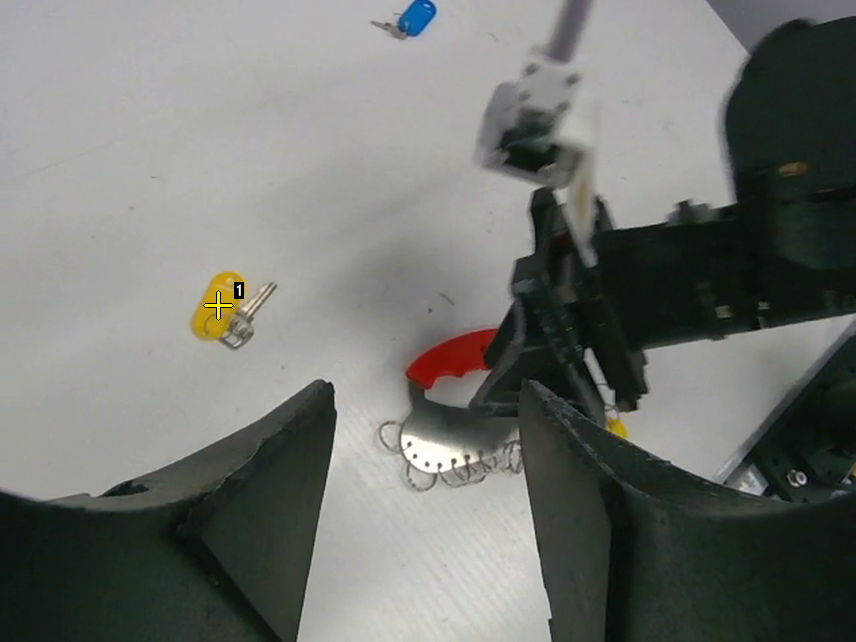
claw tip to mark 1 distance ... 23.5 cm
